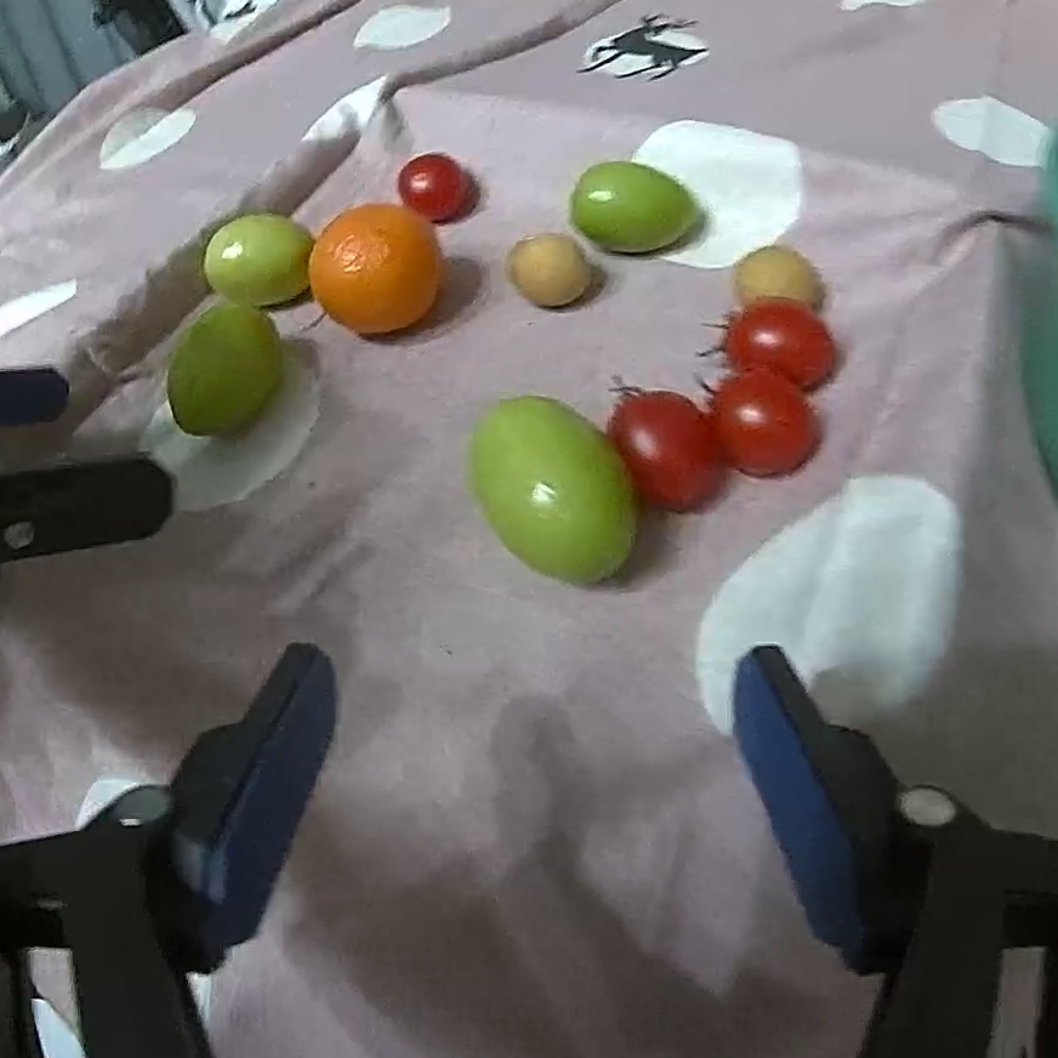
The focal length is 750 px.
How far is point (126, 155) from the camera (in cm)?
40.0
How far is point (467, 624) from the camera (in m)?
0.183
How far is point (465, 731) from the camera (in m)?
0.164
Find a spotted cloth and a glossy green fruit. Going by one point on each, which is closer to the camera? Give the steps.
Spotted cloth: at (535, 999), depth ~ 11.2 cm
Glossy green fruit: at (549, 478), depth ~ 16.9 cm
Depths: 11.2 < 16.9
Closer to the camera: spotted cloth
